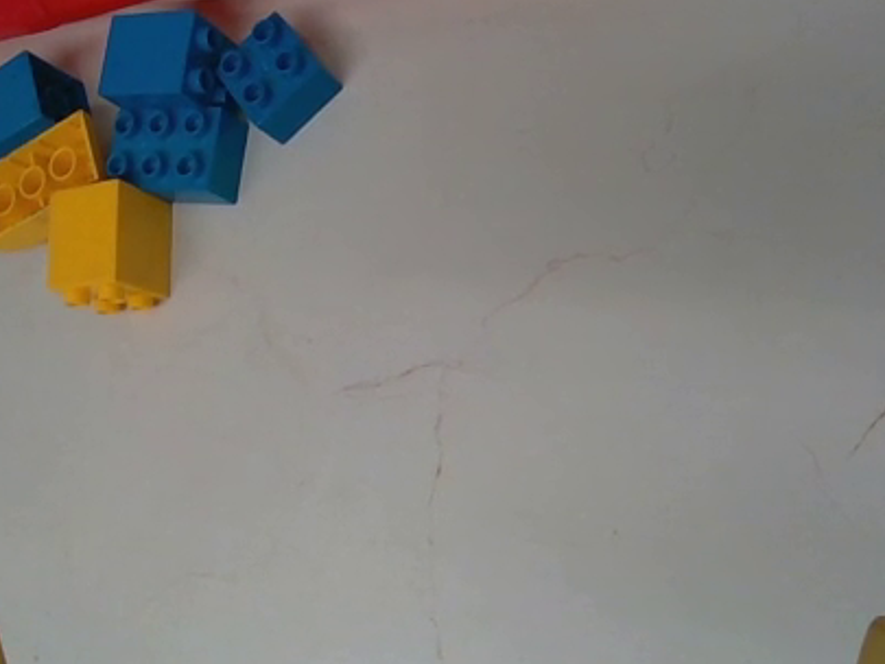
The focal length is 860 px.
> To tow the chunky blue plastic brick near (274, 75) farther from the yellow brick near (12, 195), which way should the robot drag it, left or right?
Right
> Reading the picture as a north-up map, is the chunky blue plastic brick near (274, 75) further north than the yellow brick near (12, 195)?
Yes
> Does nudging the chunky blue plastic brick near (274, 75) on its left side, as the camera sees it, move it farther or closer, relative to the yellow brick near (12, 195)?
Farther
